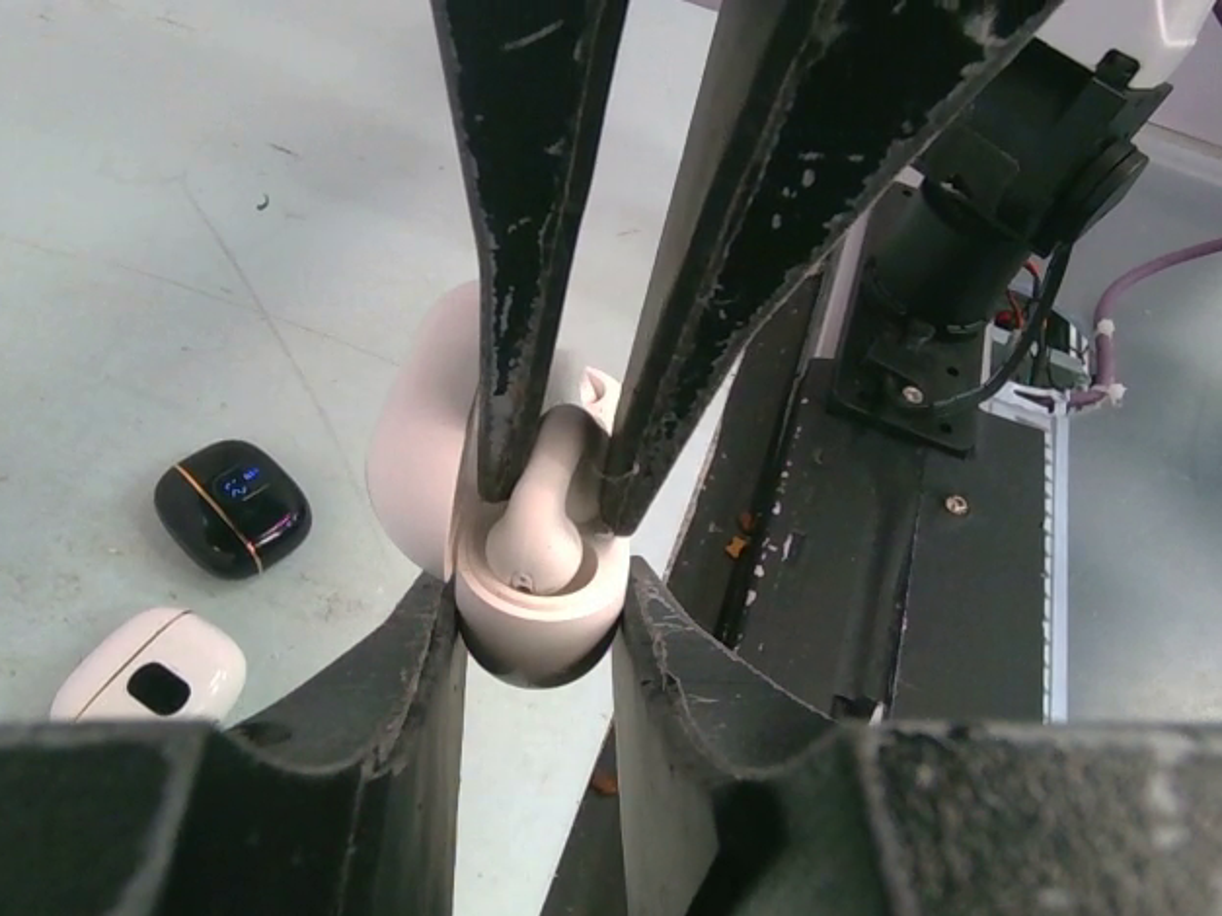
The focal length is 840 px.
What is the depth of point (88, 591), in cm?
29.1
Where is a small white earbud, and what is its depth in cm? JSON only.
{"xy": [534, 544], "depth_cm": 10.9}
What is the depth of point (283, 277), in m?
0.39
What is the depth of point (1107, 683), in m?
0.33
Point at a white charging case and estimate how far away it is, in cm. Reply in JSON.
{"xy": [162, 673], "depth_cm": 25.5}
